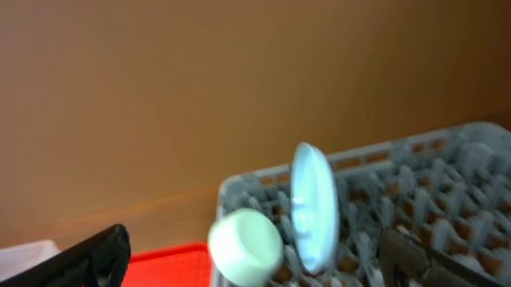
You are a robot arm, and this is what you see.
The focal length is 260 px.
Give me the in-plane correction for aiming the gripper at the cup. Left 1.2 cm; down 21.1 cm
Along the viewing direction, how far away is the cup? ~36.5 cm
